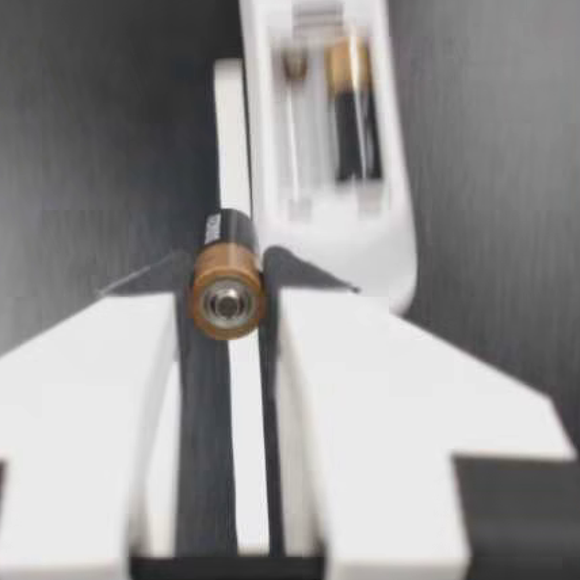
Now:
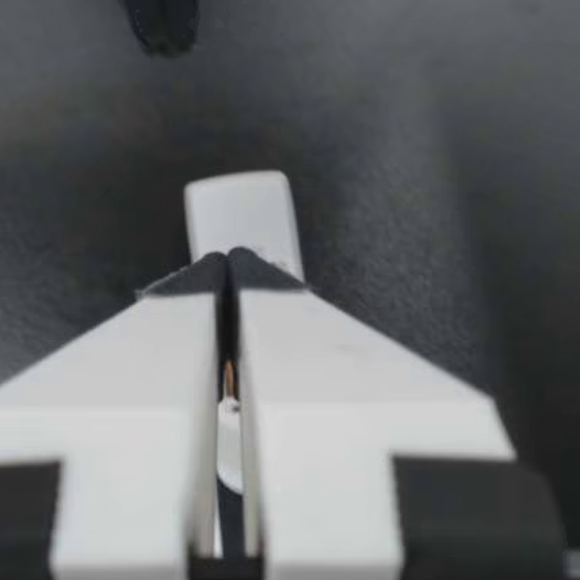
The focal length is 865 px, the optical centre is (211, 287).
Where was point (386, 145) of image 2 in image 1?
out of view
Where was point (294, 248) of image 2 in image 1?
[379, 2]
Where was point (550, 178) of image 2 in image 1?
out of view
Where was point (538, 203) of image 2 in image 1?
out of view
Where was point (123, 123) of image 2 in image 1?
out of view
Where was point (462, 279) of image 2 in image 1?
out of view
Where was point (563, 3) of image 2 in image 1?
out of view
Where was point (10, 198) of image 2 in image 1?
out of view
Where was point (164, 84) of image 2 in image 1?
out of view
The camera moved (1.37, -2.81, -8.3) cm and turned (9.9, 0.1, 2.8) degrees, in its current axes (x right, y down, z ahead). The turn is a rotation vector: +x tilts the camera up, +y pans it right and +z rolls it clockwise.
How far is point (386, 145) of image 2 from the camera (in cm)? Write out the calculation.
In image 1: out of view, so can't triangulate
Depth ≈ 41.4 cm
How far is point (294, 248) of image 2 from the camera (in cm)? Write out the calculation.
In image 1: (379, 2)
Lens distortion: small
Corrected for the turn = (379, 2) rotated by (-9.9, -0.1, -2.8) degrees = (361, 153)
Shift in y = 153 − 248 = -95 px
Pixels from centre = 153 − 287 = -134 px
Depth = (focal length × move down − pixels from centre × move ahead) ÷ shift = (865 × (-2.81) − (-134) × (-8.3)) ÷ (-95) = (-2430.65 − 1112.2) ÷ (-95) = -3542.85 ÷ (-95) = 37.3 cm
